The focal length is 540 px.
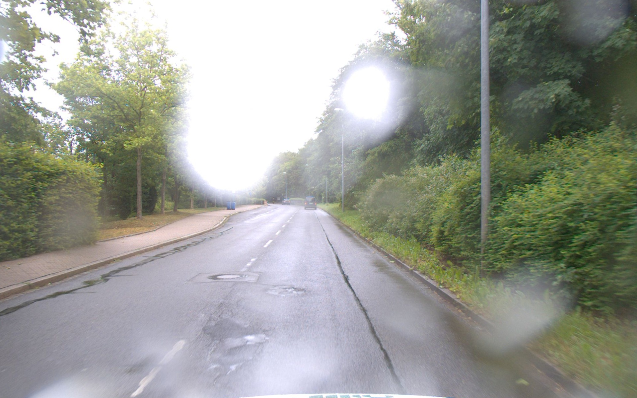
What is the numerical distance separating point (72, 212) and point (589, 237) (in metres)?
14.1

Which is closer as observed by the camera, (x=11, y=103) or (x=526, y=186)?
(x=526, y=186)

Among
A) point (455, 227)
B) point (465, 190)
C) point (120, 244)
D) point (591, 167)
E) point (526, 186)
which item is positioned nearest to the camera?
point (591, 167)

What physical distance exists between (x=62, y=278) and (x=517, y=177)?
28.7 feet

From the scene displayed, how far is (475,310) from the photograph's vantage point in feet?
23.6

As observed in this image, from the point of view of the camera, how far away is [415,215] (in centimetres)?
1469

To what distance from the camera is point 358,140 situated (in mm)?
43386

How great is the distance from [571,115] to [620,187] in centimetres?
552

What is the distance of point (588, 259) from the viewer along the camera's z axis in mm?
6018

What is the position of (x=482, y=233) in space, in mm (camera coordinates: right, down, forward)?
(2699, 621, 9100)

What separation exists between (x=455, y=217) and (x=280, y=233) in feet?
44.4

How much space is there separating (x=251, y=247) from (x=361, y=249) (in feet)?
11.1

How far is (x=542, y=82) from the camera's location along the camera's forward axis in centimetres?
1156

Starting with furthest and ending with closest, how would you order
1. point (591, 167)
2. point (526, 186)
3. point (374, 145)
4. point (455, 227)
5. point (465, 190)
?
point (374, 145) → point (455, 227) → point (465, 190) → point (526, 186) → point (591, 167)

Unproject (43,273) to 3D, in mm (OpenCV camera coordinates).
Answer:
(-5640, 1485, 10782)

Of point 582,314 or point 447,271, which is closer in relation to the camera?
point 582,314

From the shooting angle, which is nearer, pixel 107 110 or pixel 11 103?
pixel 11 103

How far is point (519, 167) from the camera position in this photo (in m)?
9.04

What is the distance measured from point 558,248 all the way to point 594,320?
1.10 metres

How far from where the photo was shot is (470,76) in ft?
38.6

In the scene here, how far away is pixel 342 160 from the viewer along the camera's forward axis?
160ft

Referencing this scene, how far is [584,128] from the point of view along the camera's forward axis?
421 inches

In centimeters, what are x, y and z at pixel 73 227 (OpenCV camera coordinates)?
(-733, 89, 1567)
